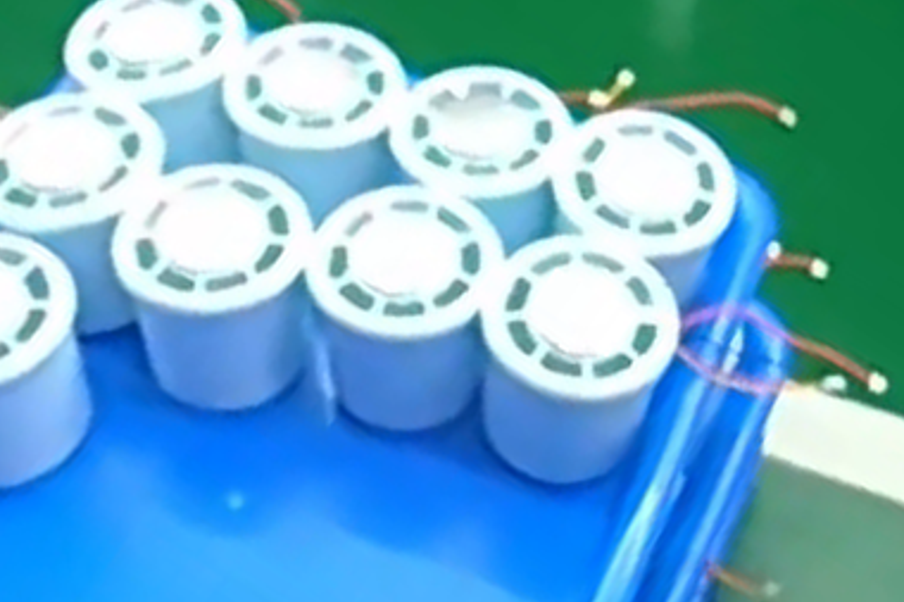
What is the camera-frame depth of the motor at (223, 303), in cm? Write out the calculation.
Edges: (212, 164), (212, 411)
True span across the line of sight ≈ 7.8 cm
Span in pixels = 411 - 164 = 247 px
Focal length ≈ 1820 px
Depth = focal length * true span / span in pixels = 1820 * 7.8 / 247 = 57.5 cm
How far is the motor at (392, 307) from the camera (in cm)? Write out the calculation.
Edges: (403, 184), (403, 432)
True span across the line of sight ≈ 7.8 cm
Span in pixels = 432 - 184 = 248 px
Depth = focal length * true span / span in pixels = 1820 * 7.8 / 248 = 57.2 cm
